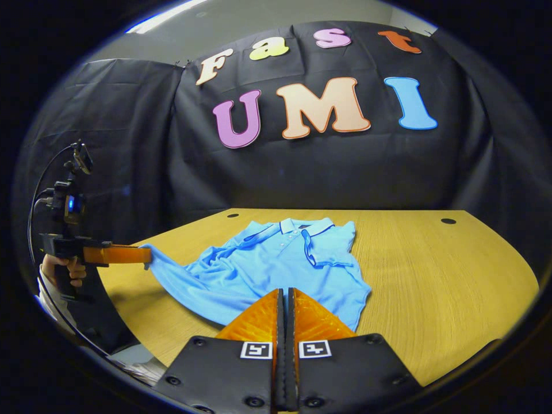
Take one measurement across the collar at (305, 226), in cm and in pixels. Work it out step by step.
Physical span ≈ 15.4 cm
Endpoints: (280, 227), (331, 226)
Apparent span = √((331 - 280)² + (227 - 226)²) = 51 px
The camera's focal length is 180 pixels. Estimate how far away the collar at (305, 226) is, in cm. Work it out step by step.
Distance = focal length × physical span / apparent span = 180 × 15.4 / 51 = 54.4 cm
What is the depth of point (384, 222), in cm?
53.1
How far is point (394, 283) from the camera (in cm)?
24.8
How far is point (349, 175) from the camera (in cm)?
68.9
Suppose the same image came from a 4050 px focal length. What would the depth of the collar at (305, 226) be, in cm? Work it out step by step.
Distance = focal length × physical span / apparent span = 4050 × 15.4 / 51 = 1222.9 cm
